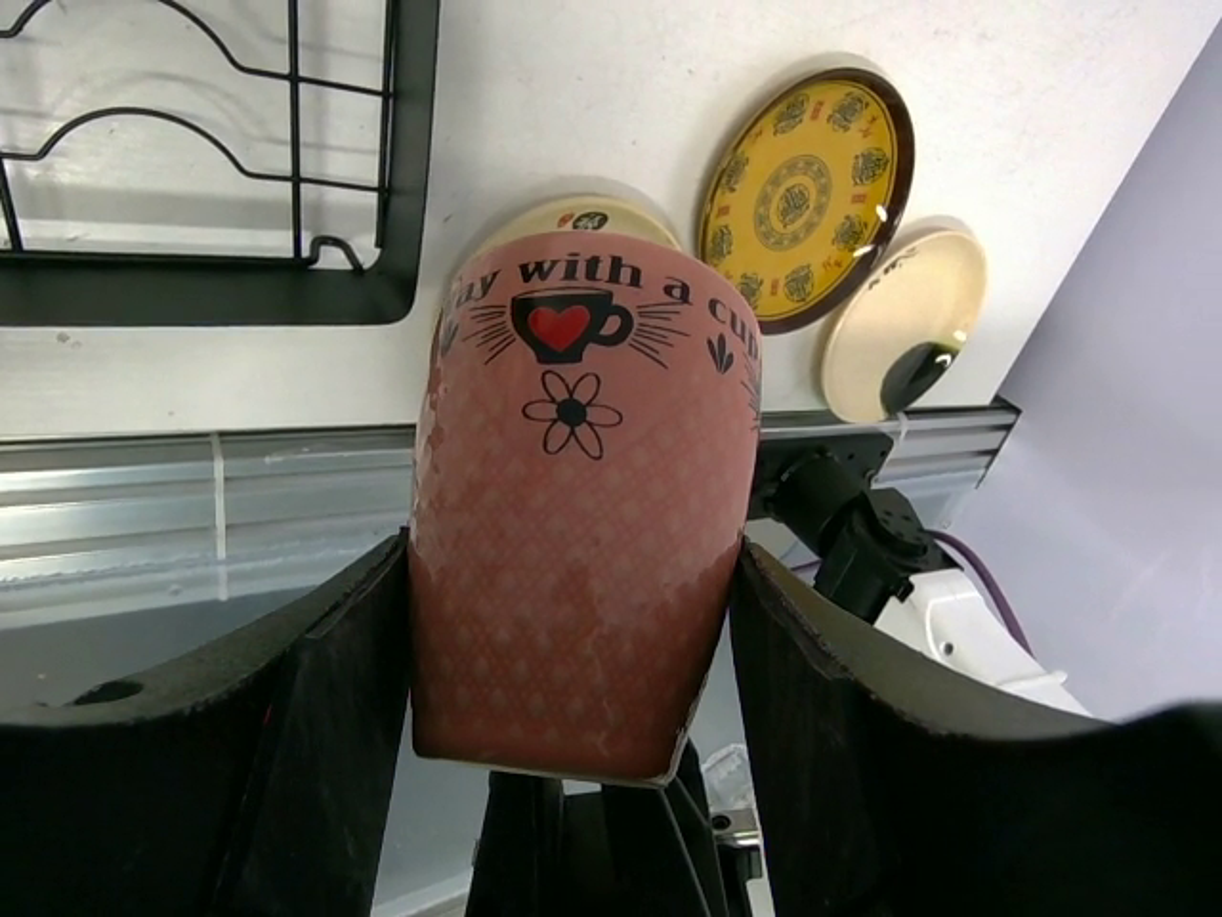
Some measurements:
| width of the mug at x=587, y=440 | 5.6 cm |
